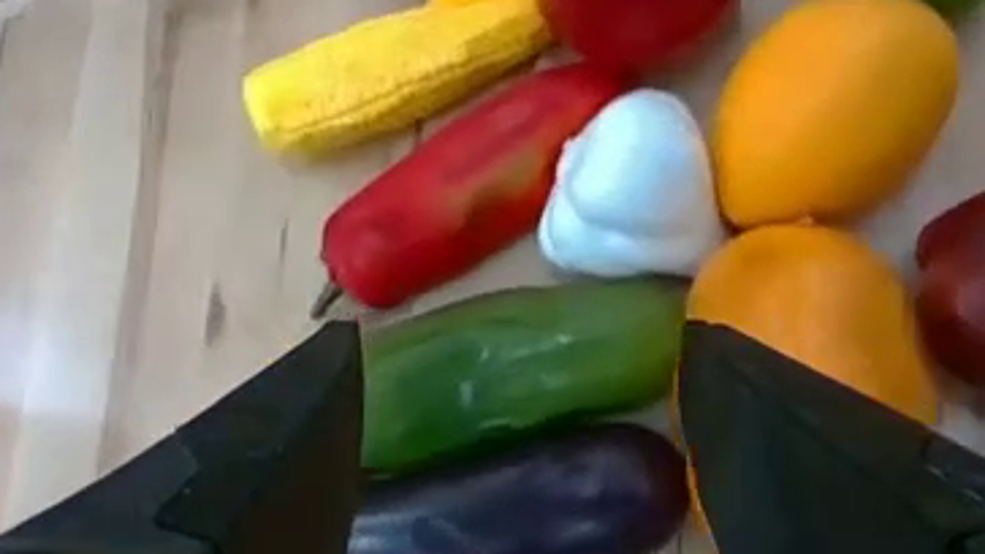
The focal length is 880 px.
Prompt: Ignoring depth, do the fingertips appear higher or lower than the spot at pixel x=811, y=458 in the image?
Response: higher

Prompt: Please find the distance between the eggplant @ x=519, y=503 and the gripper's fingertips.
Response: about 6.2 inches

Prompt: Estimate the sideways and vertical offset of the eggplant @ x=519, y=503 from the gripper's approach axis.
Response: right 0.4 inches, down 4.4 inches

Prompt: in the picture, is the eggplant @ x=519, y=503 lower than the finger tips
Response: yes

